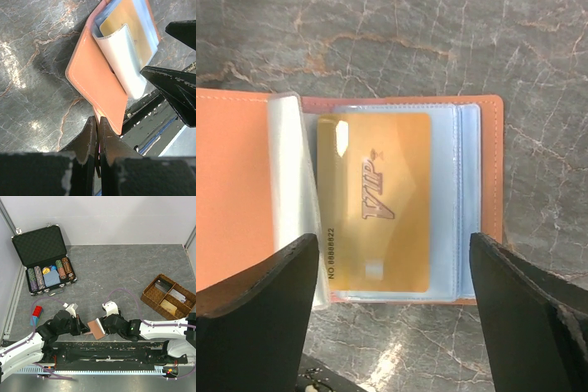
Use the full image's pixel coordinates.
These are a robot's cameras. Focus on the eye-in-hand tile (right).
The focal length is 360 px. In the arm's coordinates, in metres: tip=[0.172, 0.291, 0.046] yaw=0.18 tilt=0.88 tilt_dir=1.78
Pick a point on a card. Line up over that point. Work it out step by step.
Card: at (379, 202)
Where the gripper would land: (396, 236)
Offset right in the picture ≈ -0.007 m
Offset up in the picture ≈ 0.016 m
Picture right, in the arm's axes = (cos(yaw), sin(yaw)) = (cos(0.18), sin(0.18)) = (0.984, 0.179)
Picture up, in the arm's axes = (-sin(yaw), cos(yaw)) = (-0.179, 0.984)
Move = offset right × picture right + offset up × picture up = -0.007 × (0.984, 0.179) + 0.016 × (-0.179, 0.984) = (-0.010, 0.014) m
Goal = tip + move = (0.172, 0.291) + (-0.010, 0.014) = (0.162, 0.305) m
Length of the move = √((-0.010)² + 0.014²) = 0.017 m
Already lined up (within 0.02 m)? 0.017 < 0.02, so yes
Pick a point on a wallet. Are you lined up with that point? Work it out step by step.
Wallet: at (217, 207)
Where the gripper would land: (396, 236)
Offset right in the picture ≈ -0.081 m
Offset up in the picture ≈ 0.014 m
Picture right, in the arm's axes = (cos(yaw), sin(yaw)) = (cos(0.18), sin(0.18)) = (0.984, 0.179)
Picture up, in the arm's axes = (-sin(yaw), cos(yaw)) = (-0.179, 0.984)
Move = offset right × picture right + offset up × picture up = -0.081 × (0.984, 0.179) + 0.014 × (-0.179, 0.984) = (-0.082, -0.001) m
Goal = tip + move = (0.172, 0.291) + (-0.082, -0.001) = (0.090, 0.290) m
Length of the move = √((-0.082)² + (-0.001)²) = 0.082 m
Lined up (within 0.02 m)? 0.082 ≥ 0.02, so no
